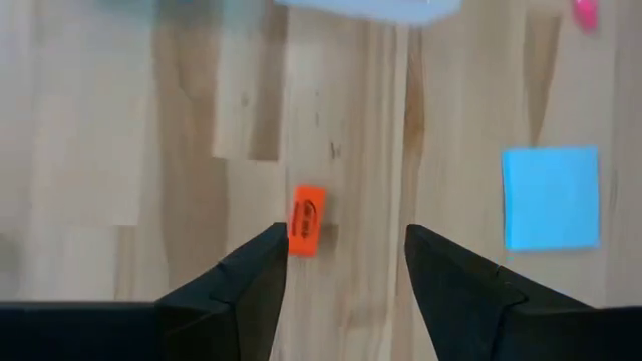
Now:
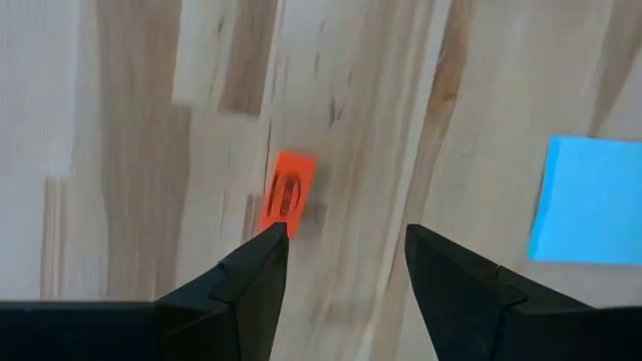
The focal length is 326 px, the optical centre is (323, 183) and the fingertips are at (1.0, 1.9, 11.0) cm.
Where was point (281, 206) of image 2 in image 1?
[302, 228]
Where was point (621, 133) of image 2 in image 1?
[554, 143]
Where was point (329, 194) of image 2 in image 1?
[338, 215]
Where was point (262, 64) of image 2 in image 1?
[277, 124]
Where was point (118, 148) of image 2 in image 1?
[173, 197]
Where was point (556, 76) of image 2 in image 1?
[495, 107]
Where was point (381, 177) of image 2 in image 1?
[377, 198]
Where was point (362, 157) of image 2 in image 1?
[360, 184]
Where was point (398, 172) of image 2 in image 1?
[390, 193]
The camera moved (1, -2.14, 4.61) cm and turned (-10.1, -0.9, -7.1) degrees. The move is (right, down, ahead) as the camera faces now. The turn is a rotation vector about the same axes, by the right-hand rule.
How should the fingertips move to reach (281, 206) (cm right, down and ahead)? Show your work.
Match in image 1: (302, 228)
Lens distortion: small
With the camera's turn undone = (302, 228) rotated by (10.1, 0.9, 7.1) degrees = (305, 168)
Disparity in y = 168 - 206 = -38 px
Pixels from centre = 168 - 183 = -15 px
Depth = (focal length * move down - pixels from centre * move ahead) / disparity = (326 * (-2.14) - (-15) * 4.61) / (-38) = (-697.64 - (-69.15)) / (-38) = -628.49 / (-38) = 16.5 cm
Right of the camera = (x - centre x) * depth / focal length = (281 - 323) * 16.5 / 326 = -2.1 cm
Down from the camera = (y - centre y) * depth / focal length = (206 - 183) * 16.5 / 326 = 1.2 cm
From the fingertips = (right, down, depth) - fingertips = (-2.1, 1.2, 16.5) - (1.0, 1.9, 11.0) = (-3.1, -0.7, 5.5) cm
Between the fingers? no
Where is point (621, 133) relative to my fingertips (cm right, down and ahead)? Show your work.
Match in image 1: (554, 143)
Lens distortion: small
With the camera's turn undone = (554, 143) rotated by (10.1, 0.9, 7.1) degrees = (576, 113)
Disparity in x = 576 - 621 = -45 px
Pixels from centre = 576 - 323 = 253 px
Depth = (focal length * move right - pixels from centre * move ahead) / disparity = (326 * 1 - 253 * 4.61) / (-45) = (326 - 1166.33) / (-45) = -840.33 / (-45) = 18.7 cm
Right of the camera: about 17.3 cm
Down from the camera: about -2.9 cm
From the fingertips = (right, down, depth) - fingertips = (17.3, -2.9, 18.7) - (1.0, 1.9, 11.0) = (16.3, -4.8, 7.7) cm
Between the fingers? no
